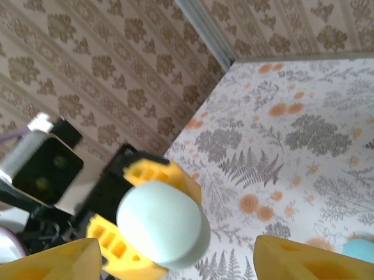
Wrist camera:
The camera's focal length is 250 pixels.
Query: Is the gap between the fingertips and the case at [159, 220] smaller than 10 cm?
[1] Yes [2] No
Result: 1
